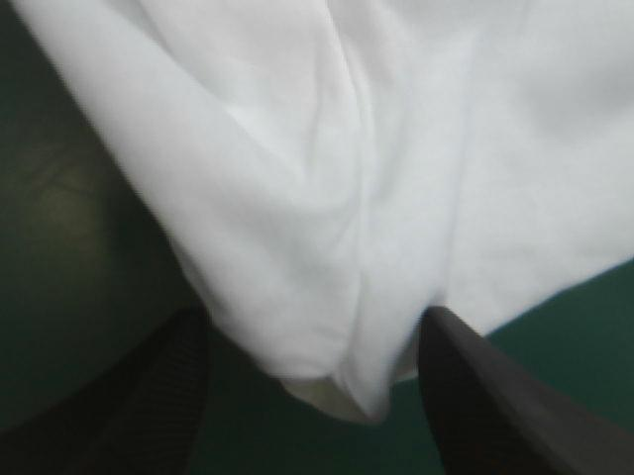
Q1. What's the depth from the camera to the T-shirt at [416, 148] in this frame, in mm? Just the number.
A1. 116

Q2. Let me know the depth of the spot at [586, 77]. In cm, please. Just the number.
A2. 12.8

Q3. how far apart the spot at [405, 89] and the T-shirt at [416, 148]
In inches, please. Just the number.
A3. 0.6

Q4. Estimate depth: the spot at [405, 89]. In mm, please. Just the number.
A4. 113

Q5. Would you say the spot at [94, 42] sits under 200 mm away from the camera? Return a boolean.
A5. true

